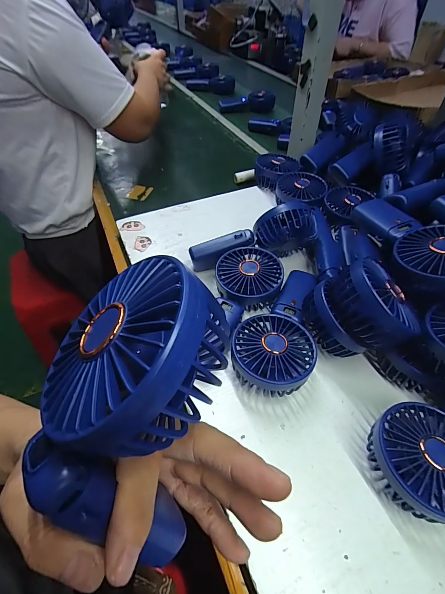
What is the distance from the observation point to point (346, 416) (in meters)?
0.30

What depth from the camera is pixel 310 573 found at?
22.6 cm

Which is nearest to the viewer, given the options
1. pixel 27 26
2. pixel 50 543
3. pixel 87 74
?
pixel 50 543

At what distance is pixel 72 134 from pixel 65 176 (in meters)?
0.08

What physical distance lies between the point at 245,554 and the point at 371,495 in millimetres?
161

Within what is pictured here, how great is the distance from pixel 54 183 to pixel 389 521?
736 mm

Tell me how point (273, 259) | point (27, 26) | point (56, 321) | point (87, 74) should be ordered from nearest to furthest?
point (273, 259) → point (27, 26) → point (87, 74) → point (56, 321)

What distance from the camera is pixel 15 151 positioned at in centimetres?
56.1

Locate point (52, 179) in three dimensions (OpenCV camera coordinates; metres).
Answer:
(-0.347, -0.239, 0.609)

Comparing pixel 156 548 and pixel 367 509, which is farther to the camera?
pixel 367 509

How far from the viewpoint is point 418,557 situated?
233mm

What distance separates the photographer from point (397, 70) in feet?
3.91

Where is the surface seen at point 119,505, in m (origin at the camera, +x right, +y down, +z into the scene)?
(-0.042, 0.085, 0.122)

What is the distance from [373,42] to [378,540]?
2033 millimetres

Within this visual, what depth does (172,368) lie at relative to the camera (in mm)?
99

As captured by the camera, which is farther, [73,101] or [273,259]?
[73,101]

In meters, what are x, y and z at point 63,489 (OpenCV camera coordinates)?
(-0.061, 0.073, 0.114)

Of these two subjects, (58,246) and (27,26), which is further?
(58,246)

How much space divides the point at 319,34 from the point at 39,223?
0.63 metres

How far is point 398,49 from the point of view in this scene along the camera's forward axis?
1455 mm

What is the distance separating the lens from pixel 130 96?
1.970 ft

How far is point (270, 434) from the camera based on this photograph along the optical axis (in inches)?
11.52

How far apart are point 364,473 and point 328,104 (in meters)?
1.03
